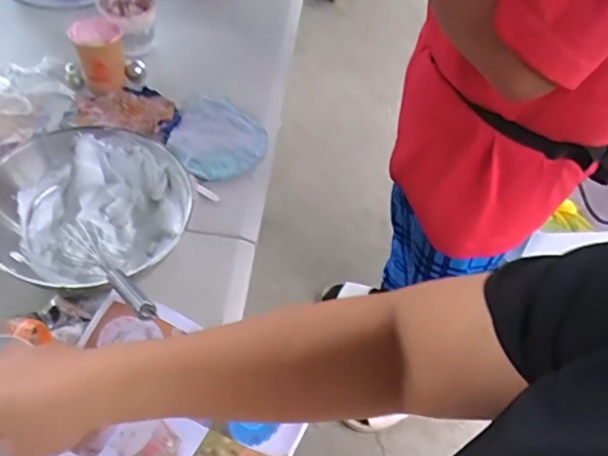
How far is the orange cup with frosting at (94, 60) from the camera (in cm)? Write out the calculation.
Opposite edges: (89, 17), (117, 91)
True size ≈ 12.4 cm
Size in pixels = √((117 - 89)² + (91 - 17)²) = 79 px
Focal length ≈ 560 px
Distance = focal length · true size / size in pixels = 560 · 12.4 / 79 = 87.9 cm
